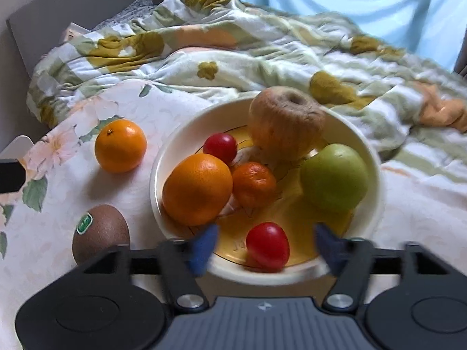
Along the camera's viewing axis, the red tomato at pixel (267, 243) is 16.9 centimeters out.
The width of the green apple at pixel (335, 176) is 5.4 centimeters.
In this image, the depth of the green apple at pixel (335, 176) is roughly 18.4 centimeters.
Measured point to point, the green apple at pixel (335, 176) and the bowl at pixel (225, 116) are 13.9 centimeters apart.
From the lens, the bowl at pixel (225, 116) is about 26.7 centimeters away.
